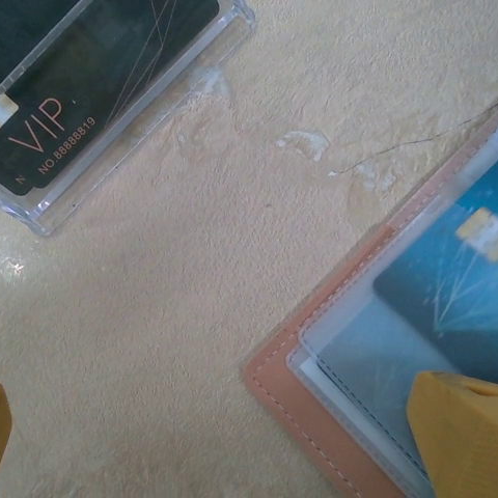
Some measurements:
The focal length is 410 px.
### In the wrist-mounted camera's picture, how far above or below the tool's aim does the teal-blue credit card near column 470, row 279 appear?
Seen from the wrist camera, the teal-blue credit card near column 470, row 279 sits off the gripper axis vertically, at 0.024 m up.

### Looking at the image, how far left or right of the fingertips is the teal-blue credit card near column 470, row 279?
The left/right gap between the gripper fingers and the teal-blue credit card near column 470, row 279 measures 0.062 m right.

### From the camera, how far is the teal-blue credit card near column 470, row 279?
From where the picture was taken, the teal-blue credit card near column 470, row 279 is about 0.094 m away.

